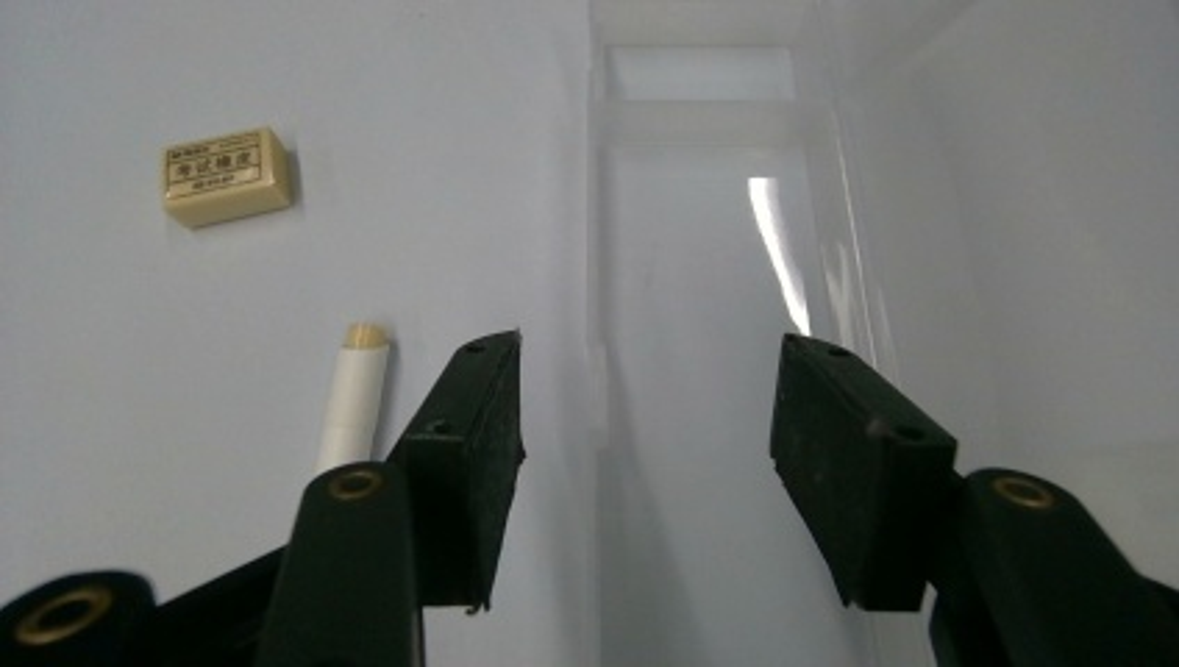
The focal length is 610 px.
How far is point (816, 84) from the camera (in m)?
0.200
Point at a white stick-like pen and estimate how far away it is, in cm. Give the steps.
Position in the image: (354, 401)
Opposite edges: (332, 396), (378, 405)
Size in the image = √((378 - 332)² + (405 - 396)²) = 47 px
True size ≈ 1.2 cm
Depth = focal length · true size / size in the image = 610 · 1.2 / 47 = 15.6 cm
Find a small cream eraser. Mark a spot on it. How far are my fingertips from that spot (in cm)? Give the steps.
Where the fingertips would meet: pixel (636, 368), depth ≈ 11.2 cm
Small cream eraser: pixel (226, 173), depth ≈ 17.7 cm
Ahead = object depth - fingertip depth = 17.7 - 11.2 = 6.5 cm
Right of the fingertips ≈ -11.5 cm
Down from the fingertips ≈ -5.4 cm
Straight-line distance = √(ahead² + right² + down²) = √(6.5² + (-11.5)² + (-5.4)²) = 14.3 cm
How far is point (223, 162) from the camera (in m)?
0.178
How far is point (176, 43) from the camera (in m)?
0.211
